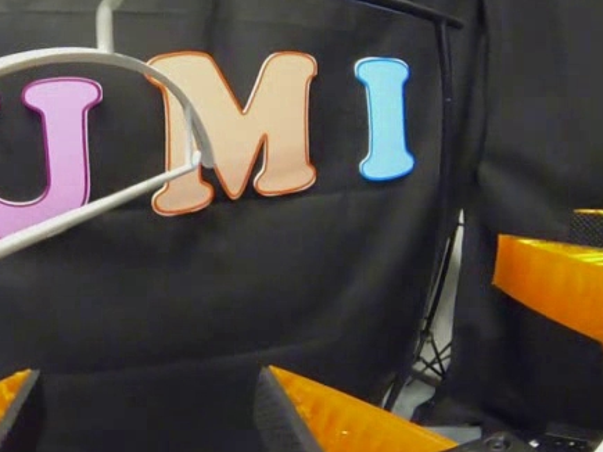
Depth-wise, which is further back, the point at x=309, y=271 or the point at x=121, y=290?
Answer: point at x=309, y=271
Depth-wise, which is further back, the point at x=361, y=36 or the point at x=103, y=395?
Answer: point at x=361, y=36
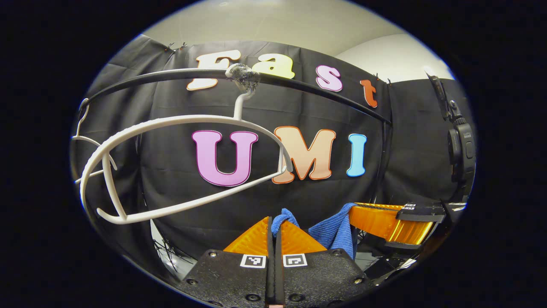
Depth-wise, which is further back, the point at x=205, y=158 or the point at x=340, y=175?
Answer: point at x=340, y=175
